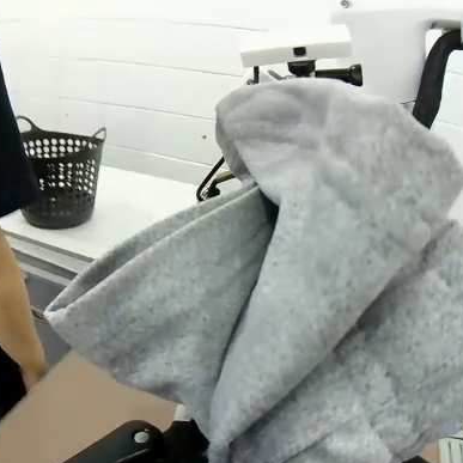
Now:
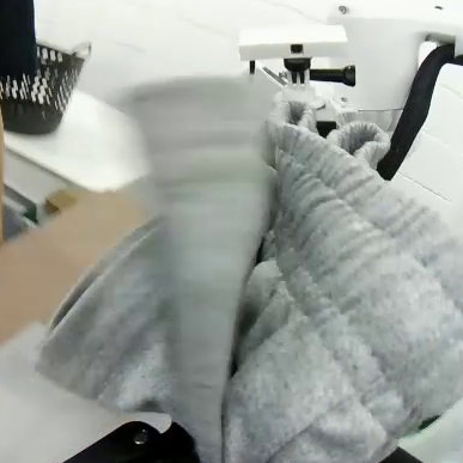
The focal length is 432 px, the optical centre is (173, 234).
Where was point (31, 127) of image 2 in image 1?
[65, 221]
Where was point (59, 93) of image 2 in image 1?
[86, 178]
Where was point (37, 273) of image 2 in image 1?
[106, 372]
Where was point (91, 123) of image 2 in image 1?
[122, 198]
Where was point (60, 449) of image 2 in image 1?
out of view
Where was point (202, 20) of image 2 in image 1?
[205, 66]
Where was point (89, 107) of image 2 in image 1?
[116, 179]
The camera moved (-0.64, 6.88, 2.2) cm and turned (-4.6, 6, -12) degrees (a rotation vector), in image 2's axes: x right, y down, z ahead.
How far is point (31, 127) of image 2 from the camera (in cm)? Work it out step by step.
In image 1: (65, 221)
Lens distortion: too large to triangulate
Depth by eye ≈ 91.3 cm
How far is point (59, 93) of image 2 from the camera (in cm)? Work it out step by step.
In image 1: (86, 178)
Lens distortion: too large to triangulate
Depth by eye ≈ 90.0 cm
